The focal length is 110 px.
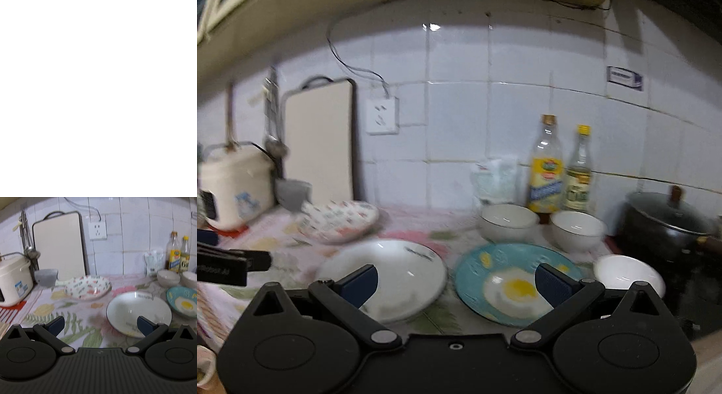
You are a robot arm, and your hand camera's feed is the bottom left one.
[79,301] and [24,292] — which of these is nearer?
[79,301]

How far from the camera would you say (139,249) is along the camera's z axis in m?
0.54

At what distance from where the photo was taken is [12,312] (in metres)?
0.42

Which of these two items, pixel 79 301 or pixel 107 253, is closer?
pixel 79 301

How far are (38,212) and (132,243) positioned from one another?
55.4cm

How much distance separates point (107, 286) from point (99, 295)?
0.199 ft

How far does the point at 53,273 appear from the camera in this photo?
0.57 m

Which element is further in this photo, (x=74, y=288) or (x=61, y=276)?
(x=61, y=276)

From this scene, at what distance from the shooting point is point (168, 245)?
0.49 meters

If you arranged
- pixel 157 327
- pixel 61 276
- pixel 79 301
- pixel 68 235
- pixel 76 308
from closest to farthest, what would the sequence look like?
pixel 157 327 < pixel 76 308 < pixel 79 301 < pixel 68 235 < pixel 61 276

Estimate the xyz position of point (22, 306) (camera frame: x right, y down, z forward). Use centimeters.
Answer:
(-36.0, 5.7, 44.9)

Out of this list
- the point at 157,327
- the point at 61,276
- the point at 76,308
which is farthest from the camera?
the point at 61,276

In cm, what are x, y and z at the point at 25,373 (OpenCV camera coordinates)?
(-3.5, 3.9, 3.6)

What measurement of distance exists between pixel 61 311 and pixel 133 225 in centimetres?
52.2

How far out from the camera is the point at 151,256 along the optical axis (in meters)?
0.52

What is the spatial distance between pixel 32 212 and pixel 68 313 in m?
0.59

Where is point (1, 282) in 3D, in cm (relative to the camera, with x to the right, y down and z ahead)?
(-43.1, -5.0, 36.6)

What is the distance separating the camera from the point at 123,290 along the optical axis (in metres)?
0.49

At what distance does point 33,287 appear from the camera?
0.60 meters

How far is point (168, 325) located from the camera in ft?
0.85

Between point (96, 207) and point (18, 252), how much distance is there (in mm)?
530

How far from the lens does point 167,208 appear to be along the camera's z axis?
1.263ft

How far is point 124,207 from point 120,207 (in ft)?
0.09
